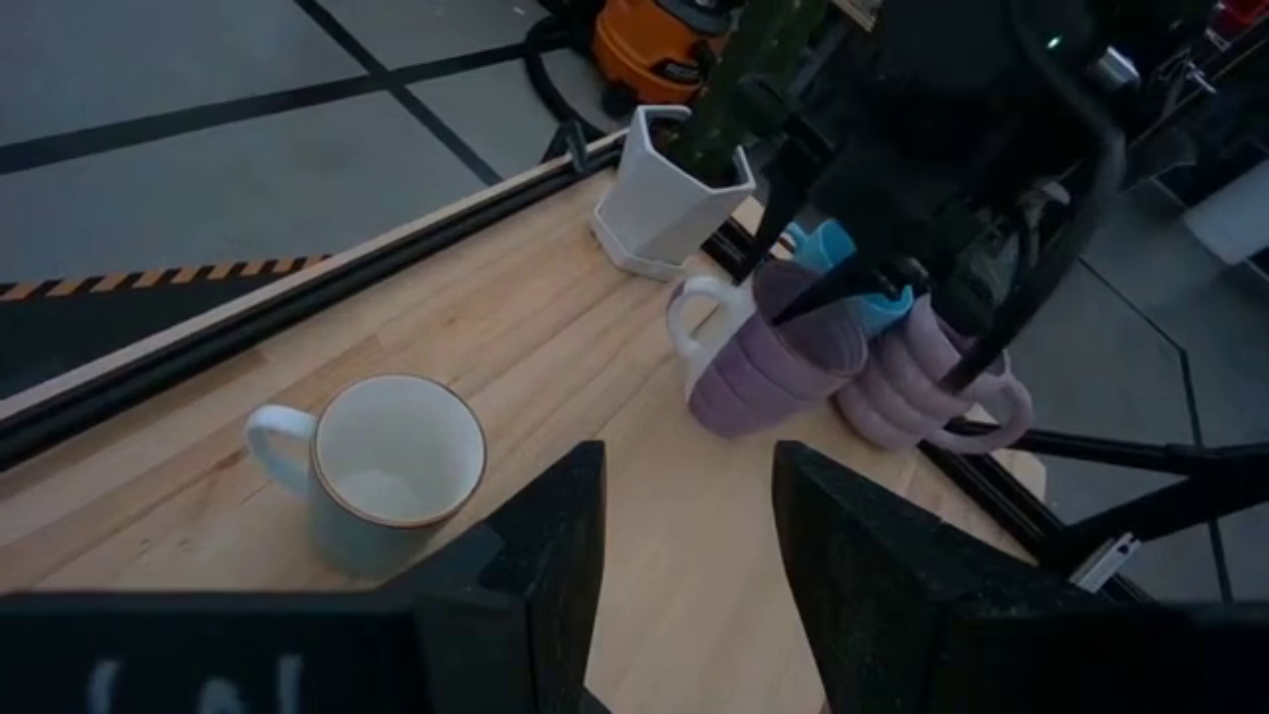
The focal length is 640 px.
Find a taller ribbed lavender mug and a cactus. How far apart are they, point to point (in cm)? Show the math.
Taller ribbed lavender mug: at (768, 369), depth ≈ 37.1 cm
Cactus: at (768, 38), depth ≈ 55.4 cm
Gap in the image plane ≈ 28.8 cm
Depth gap = 55.4 − 37.1 = 18.3 cm
Distance = √(gap in the image plane² + depth gap²) = √(28.8² + 18.3²) = 34.1 cm
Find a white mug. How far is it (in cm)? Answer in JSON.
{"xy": [389, 475], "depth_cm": 34.8}
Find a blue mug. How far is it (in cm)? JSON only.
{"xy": [821, 248], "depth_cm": 45.4}
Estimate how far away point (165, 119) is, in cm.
161.2
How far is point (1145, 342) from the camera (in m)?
3.78
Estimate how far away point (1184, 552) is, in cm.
275.6
